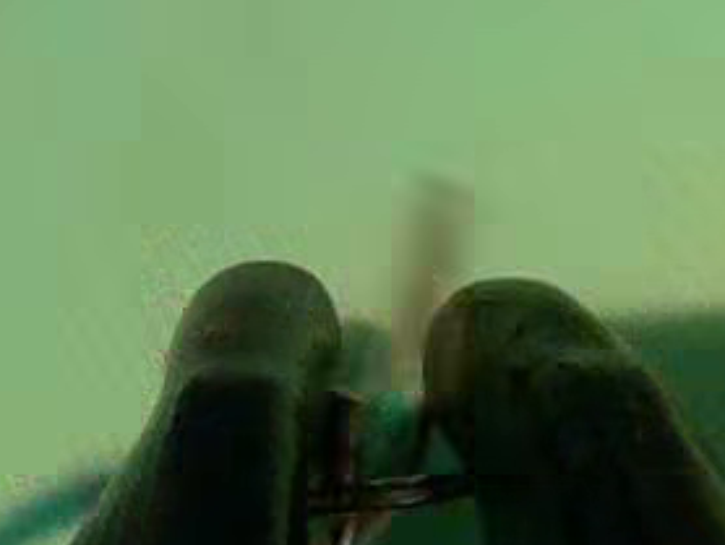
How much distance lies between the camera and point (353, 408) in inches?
4.53

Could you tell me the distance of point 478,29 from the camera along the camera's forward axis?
139 millimetres

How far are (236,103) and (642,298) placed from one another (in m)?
0.062

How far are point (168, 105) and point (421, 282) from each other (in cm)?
4.9

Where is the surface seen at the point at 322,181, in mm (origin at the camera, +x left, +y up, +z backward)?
(5, 12, -136)

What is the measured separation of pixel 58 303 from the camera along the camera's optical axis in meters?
0.142

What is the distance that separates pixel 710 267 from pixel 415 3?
0.054 m

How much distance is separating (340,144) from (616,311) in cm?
4.2

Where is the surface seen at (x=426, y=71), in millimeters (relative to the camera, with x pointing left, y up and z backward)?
(-8, 26, -138)

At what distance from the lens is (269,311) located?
0.104 meters

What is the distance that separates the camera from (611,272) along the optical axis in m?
0.120

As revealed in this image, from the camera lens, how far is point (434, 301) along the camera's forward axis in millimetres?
123

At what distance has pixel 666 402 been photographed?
0.254 feet

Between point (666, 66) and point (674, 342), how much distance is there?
34 millimetres

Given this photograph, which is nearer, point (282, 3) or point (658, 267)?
point (658, 267)

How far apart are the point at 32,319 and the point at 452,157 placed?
6.1 cm

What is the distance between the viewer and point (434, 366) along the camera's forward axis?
0.377 ft

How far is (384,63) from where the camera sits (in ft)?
0.462

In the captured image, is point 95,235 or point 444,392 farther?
point 95,235

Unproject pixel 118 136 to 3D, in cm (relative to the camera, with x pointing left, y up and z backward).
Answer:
(3.5, 2.0, -15.0)
